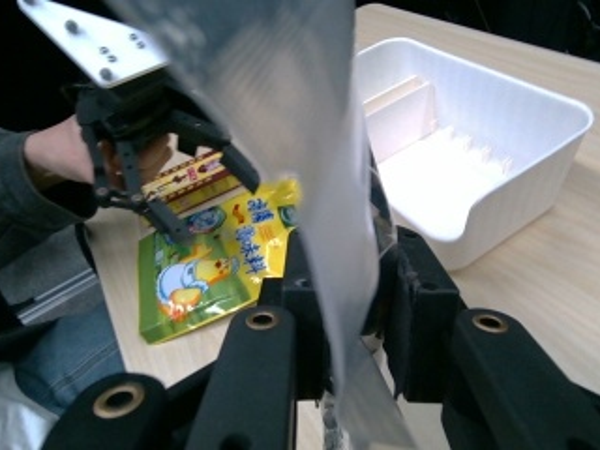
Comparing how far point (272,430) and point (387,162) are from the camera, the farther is point (387,162).
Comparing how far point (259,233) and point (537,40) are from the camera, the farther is point (537,40).
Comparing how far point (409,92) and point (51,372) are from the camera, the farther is point (51,372).
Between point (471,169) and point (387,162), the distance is 8.6 cm.
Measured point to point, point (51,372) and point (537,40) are 159.6 cm apart.
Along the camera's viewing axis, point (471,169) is 39.8 cm out.
